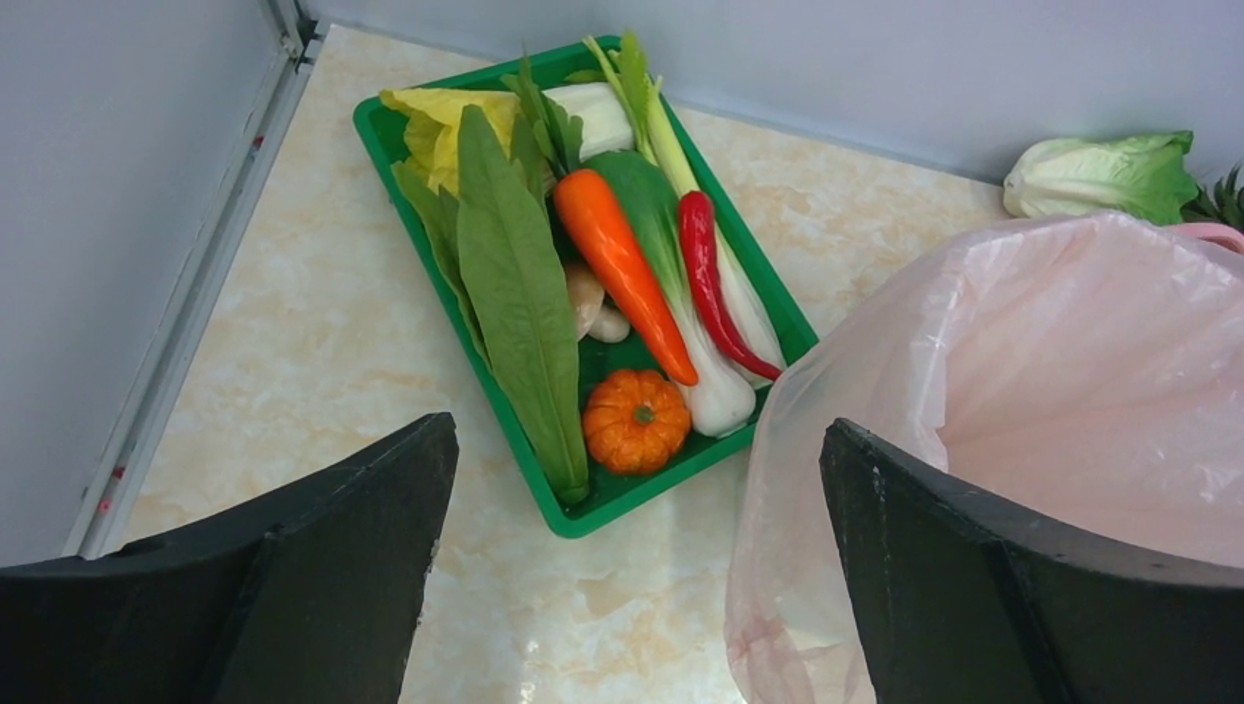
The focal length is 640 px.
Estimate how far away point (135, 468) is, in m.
0.470
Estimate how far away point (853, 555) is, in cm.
12.6
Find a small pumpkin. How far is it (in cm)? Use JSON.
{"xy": [637, 417], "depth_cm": 45.0}
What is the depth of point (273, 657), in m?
0.077
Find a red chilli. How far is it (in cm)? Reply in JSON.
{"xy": [697, 233], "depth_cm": 47.2}
